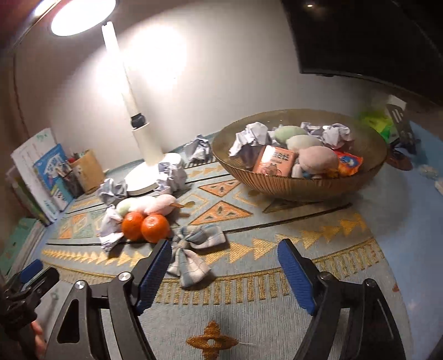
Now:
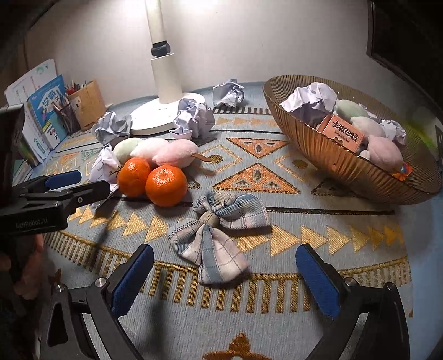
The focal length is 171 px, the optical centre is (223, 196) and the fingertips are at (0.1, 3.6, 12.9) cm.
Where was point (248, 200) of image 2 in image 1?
[209, 227]
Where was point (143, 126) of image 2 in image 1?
[136, 188]
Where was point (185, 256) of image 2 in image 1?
[170, 271]
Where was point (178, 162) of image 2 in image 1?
[161, 211]
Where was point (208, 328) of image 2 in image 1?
[188, 318]
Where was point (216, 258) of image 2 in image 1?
[188, 268]
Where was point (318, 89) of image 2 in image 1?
[251, 130]
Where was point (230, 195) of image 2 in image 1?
[197, 227]
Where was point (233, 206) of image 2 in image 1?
[198, 233]
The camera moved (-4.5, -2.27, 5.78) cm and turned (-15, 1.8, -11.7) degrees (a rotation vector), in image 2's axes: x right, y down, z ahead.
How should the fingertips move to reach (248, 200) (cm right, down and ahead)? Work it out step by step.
Match in image 1: (209, 227)
Lens distortion: small
With the camera's turn undone = (209, 227) rotated by (15, -1.8, 11.7) degrees = (202, 178)
Disparity in x = 202 - 248 = -46 px
Pixels from centre = 202 - 223 = -21 px
Depth = (focal length * move right - pixels from centre * move ahead) / disparity = (171 * (-4.5) - (-21) * 5.78) / (-46) = (-769.5 - (-121.38)) / (-46) = -648.12 / (-46) = 14.1 cm
Right of the camera = (x - centre x) * depth / focal length = (248 - 223) * 14.1 / 171 = 2.1 cm
Down from the camera = (y - centre y) * depth / focal length = (200 - 196) * 14.1 / 171 = 0.3 cm
Offset = (right, down, depth) - fingertips = (2.1, 0.3, 14.1) - (0.1, 3.6, 12.9) = (2.0, -3.3, 1.2) cm
Is that point where the fingertips would close? no
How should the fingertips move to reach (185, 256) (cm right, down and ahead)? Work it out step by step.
Match in image 1: (170, 271)
Lens distortion: too large to triangulate
Depth ≈ 12.1 cm
Right of the camera ≈ -2.9 cm
Down from the camera ≈ 4.6 cm
Offset = (right, down, depth) - fingertips = (-2.9, 4.6, 12.1) - (0.1, 3.6, 12.9) = (-3.0, 1.0, -0.8) cm
Is that point where the fingertips would close? maybe
